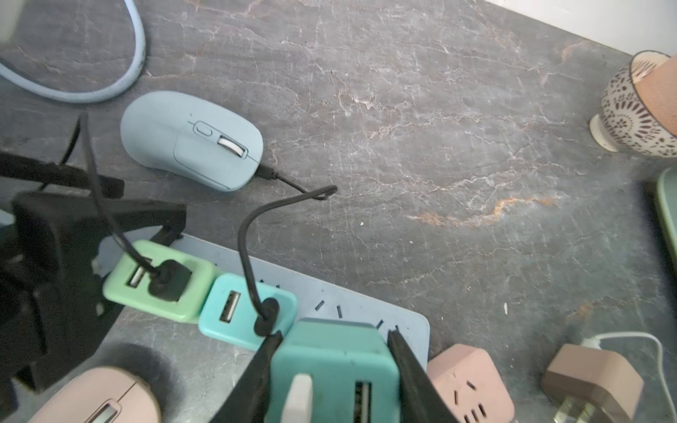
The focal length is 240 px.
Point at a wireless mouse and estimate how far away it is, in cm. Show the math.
Pixel: (187, 137)
Opposite edges: (179, 174), (204, 100)
Span in pixels = √((204 - 179)² + (174 - 100)²) = 78 px
Actual span ≈ 5.5 cm
Distance = focal length · actual span / span in pixels = 240 · 5.5 / 78 = 16.9 cm
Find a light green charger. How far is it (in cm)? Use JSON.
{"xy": [128, 281], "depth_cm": 10.5}
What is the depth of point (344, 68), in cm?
25.4
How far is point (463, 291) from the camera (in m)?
0.206
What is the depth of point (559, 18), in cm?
36.3
